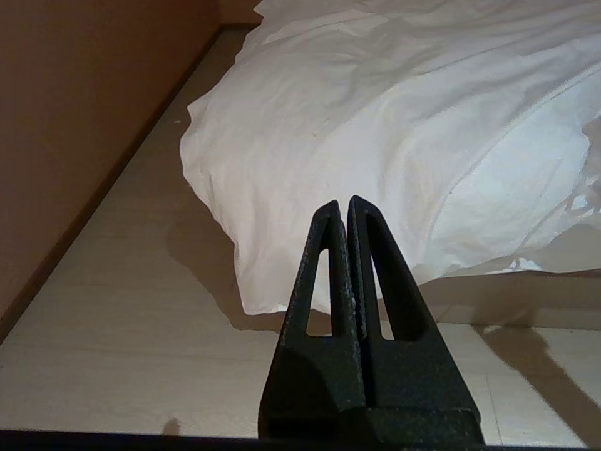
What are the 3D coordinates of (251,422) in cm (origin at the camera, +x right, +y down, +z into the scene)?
(-10.4, 42.4, 87.3)

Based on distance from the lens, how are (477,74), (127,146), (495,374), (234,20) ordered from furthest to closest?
(234,20) > (127,146) > (495,374) > (477,74)

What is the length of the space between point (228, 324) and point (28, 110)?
799 mm

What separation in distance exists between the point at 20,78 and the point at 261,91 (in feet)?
2.65

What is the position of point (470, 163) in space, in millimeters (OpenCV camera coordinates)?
(240, -88, 572)

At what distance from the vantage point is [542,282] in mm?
865

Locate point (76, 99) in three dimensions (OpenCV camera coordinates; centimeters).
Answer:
(-71.2, -39.8, 130.9)

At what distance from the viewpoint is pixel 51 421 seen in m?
0.90

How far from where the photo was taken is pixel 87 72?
4.458 ft

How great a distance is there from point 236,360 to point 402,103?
696 millimetres

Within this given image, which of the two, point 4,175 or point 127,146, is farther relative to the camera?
point 127,146

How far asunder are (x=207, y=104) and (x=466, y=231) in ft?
1.58

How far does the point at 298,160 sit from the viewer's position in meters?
0.64

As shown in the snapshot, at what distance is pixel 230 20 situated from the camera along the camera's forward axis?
2630mm

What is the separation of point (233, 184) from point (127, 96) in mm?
1145

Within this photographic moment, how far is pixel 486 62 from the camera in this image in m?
0.64

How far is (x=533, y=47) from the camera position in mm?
665

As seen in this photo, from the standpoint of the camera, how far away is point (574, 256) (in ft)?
2.24

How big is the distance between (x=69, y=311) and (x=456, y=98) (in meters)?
1.08

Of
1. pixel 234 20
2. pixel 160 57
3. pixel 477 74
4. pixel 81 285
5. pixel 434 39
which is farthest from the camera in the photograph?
pixel 234 20

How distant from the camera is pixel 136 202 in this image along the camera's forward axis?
4.634 ft

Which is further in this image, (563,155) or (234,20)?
(234,20)

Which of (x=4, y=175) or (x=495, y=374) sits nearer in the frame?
(x=495, y=374)
